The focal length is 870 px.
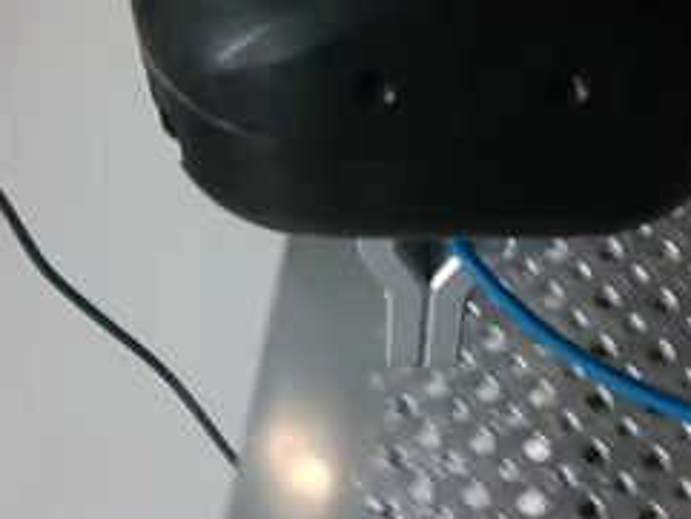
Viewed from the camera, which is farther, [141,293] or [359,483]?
[141,293]

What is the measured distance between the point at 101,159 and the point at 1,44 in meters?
0.107

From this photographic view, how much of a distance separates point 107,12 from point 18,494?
0.254 metres

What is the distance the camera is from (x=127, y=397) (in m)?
0.377

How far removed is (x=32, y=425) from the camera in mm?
383

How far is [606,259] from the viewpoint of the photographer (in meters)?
0.334

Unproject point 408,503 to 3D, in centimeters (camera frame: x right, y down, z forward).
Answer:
(2.3, 8.9, 31.6)

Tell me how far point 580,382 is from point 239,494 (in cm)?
13.6

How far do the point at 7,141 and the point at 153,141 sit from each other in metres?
0.081

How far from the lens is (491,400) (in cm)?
32.4

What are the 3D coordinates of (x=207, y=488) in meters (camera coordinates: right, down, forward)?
(-0.056, 0.094, 0.353)

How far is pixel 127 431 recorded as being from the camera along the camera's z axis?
371mm

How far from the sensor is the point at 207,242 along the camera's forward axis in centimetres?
39.4

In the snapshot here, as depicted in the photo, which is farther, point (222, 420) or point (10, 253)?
point (10, 253)

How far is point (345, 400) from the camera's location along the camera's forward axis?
0.336 metres

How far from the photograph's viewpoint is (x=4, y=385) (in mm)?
394

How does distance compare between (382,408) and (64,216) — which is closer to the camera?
(382,408)

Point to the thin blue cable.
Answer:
(675,408)
